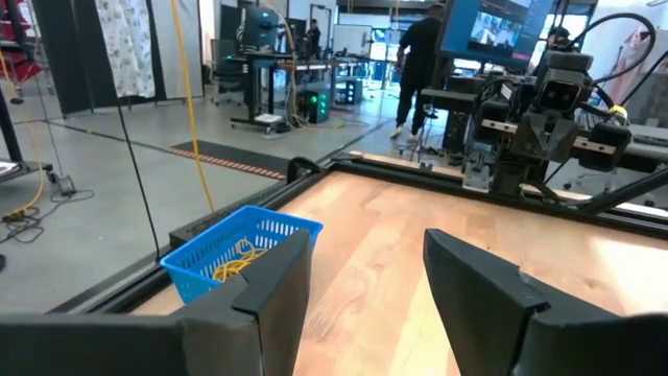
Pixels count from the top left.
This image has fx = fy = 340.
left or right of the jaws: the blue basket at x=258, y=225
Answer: left
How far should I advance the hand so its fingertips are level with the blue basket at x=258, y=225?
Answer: about 30.5 centimeters
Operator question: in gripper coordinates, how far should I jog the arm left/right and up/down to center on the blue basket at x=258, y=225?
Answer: left by 11.4 centimeters and down by 13.7 centimeters
